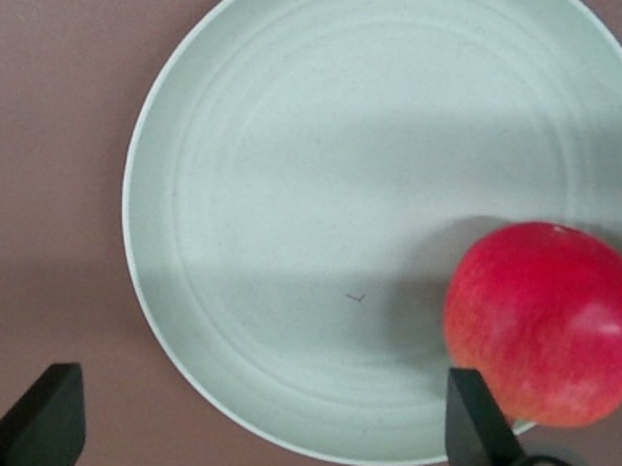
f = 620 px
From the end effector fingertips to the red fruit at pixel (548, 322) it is four inches.
